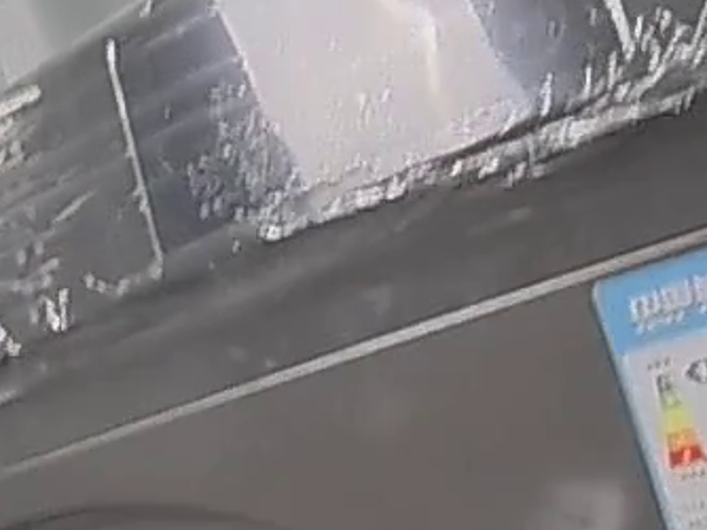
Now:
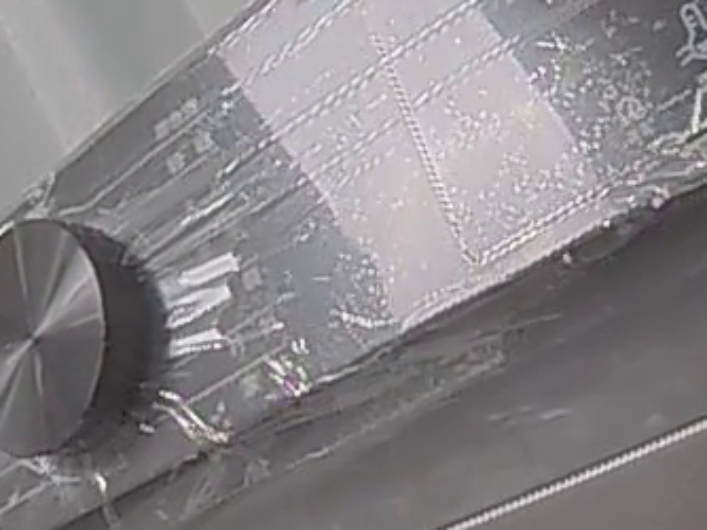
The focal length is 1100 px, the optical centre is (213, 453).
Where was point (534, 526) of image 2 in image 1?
[212, 424]
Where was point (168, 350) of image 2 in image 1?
out of view
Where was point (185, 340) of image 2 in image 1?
out of view
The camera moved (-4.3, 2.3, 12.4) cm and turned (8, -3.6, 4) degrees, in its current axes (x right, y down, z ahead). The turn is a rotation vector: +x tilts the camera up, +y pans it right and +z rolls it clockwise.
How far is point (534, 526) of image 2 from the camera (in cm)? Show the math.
Same point in image 1: (212, 424)
Lens distortion: small
With the camera's turn undone = (212, 424) rotated by (-8, 3.6, -4) degrees = (285, 576)
Disparity in x = 285 - 534 = -249 px
Pixels from centre = 285 - 213 = 72 px
Depth = (focal length * move right - pixels from centre * move ahead) / disparity = (1100 * (-4.3) - 72 * 12.4) / (-249) = (-4730 - 892.8) / (-249) = -5622.8 / (-249) = 22.6 cm
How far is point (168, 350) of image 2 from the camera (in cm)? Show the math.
Same point in image 1: out of view, so can't triangulate
Depth by eye ~ 25.7 cm
